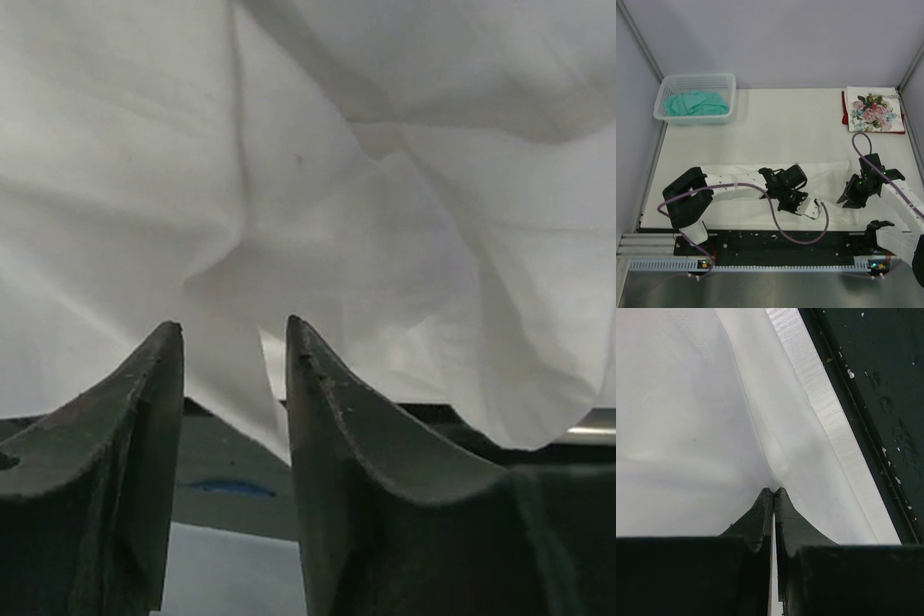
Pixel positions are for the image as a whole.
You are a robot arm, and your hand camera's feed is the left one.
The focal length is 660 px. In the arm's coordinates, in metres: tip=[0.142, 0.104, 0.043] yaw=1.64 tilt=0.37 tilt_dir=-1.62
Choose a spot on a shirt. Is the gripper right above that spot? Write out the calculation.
Shirt: at (52, 119)
Spot straight below the gripper: (279, 241)
Offset right in the image ≈ -0.061 m
Offset up in the image ≈ 0.023 m
Image right, in the arm's axes = (cos(yaw), sin(yaw)) = (cos(1.64), sin(1.64)) = (-0.069, 0.998)
Image up, in the arm's axes = (-sin(yaw), cos(yaw)) = (-0.998, -0.069)
Move = offset right × image right + offset up × image up = -0.061 × (-0.069, 0.998) + 0.023 × (-0.998, -0.069) = (-0.019, -0.062) m
New position = tip + move = (0.142, 0.104) + (-0.019, -0.062) = (0.123, 0.042) m
Length of the move = √((-0.019)² + (-0.062)²) = 0.065 m
Lined up (within 0.02 m)? 0.065 ≥ 0.02, so no
